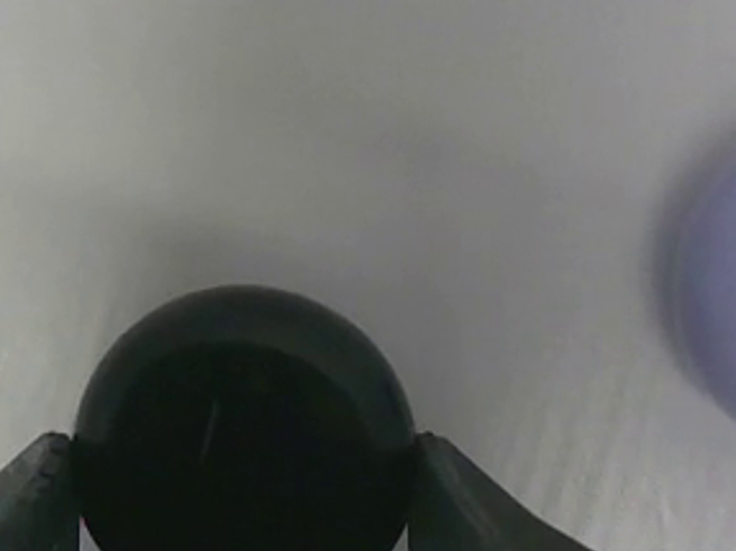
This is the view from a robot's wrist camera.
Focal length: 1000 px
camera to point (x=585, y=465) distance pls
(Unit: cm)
about 15.4cm
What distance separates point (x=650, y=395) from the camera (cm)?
about 15.5cm
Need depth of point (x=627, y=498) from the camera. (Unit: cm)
about 15.5cm
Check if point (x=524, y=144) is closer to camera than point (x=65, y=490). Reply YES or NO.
NO
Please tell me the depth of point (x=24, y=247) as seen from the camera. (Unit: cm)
about 15.1cm
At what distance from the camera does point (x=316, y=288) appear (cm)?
about 15.3cm
